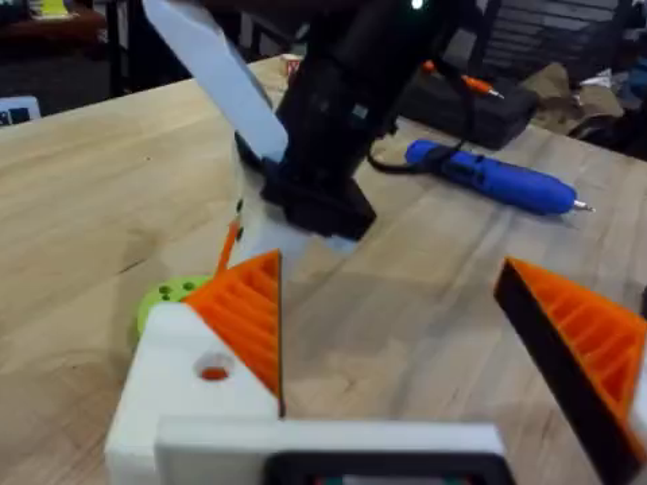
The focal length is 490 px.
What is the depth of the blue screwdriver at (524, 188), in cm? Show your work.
Real size: about 24.0 cm
Edges: (408, 152), (592, 209)
Apparent size = sqrt((592 - 408)^2 + (209 - 152)^2) = 193 px
Depth = focal length * real size / apparent size = 490 * 24.0 / 193 = 60.9 cm
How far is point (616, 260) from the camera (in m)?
0.541
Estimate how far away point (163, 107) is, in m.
0.730
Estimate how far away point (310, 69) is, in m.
0.267
